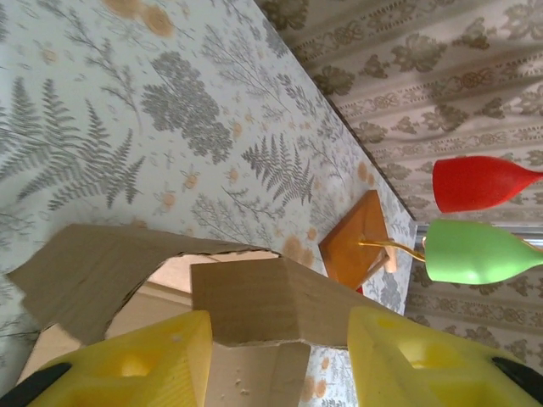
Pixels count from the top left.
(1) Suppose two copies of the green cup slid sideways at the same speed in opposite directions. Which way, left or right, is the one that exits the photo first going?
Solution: right
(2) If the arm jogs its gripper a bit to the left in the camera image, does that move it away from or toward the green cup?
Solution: away from
